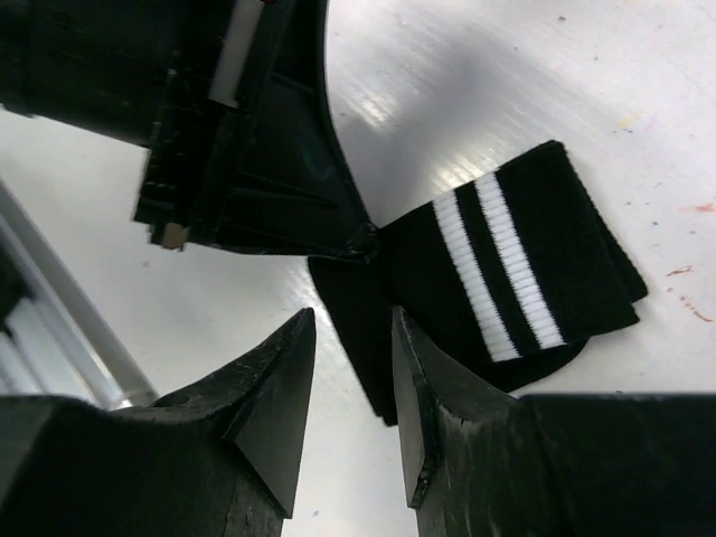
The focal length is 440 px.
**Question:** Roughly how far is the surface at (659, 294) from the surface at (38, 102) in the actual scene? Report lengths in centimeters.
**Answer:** about 22.5 cm

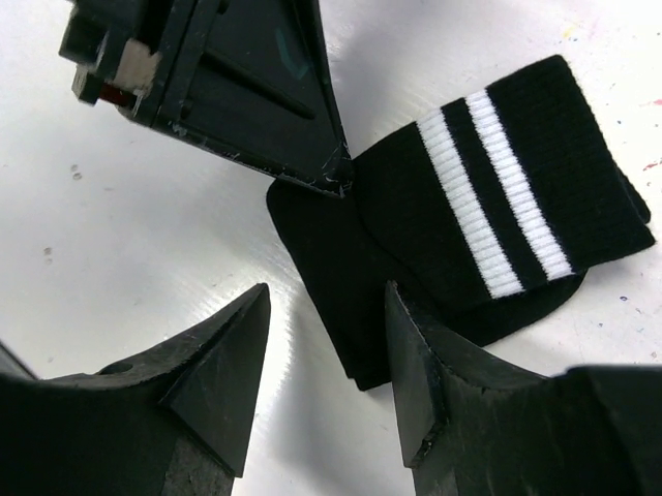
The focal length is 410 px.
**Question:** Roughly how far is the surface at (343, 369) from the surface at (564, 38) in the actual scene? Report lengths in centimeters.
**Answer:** about 16.8 cm

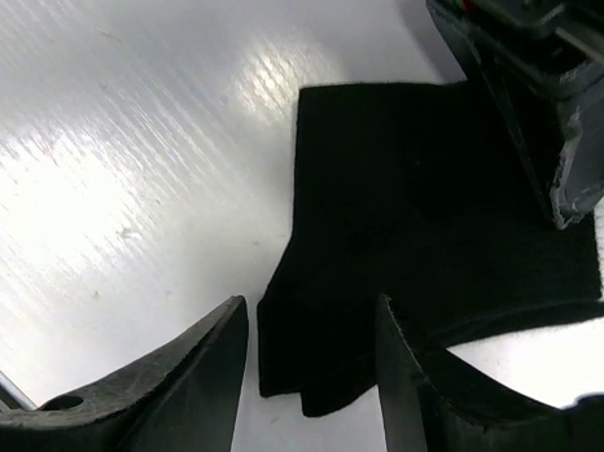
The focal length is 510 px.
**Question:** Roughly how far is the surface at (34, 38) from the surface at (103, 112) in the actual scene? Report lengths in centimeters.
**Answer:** about 2.7 cm

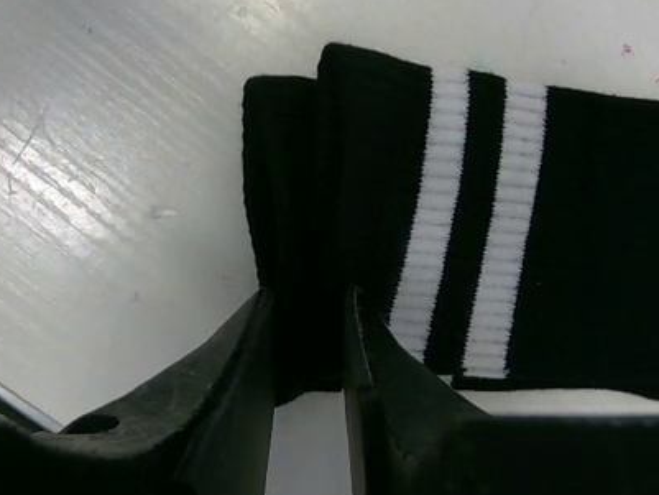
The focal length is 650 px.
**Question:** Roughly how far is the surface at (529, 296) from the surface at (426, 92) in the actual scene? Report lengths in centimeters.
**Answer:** about 5.6 cm

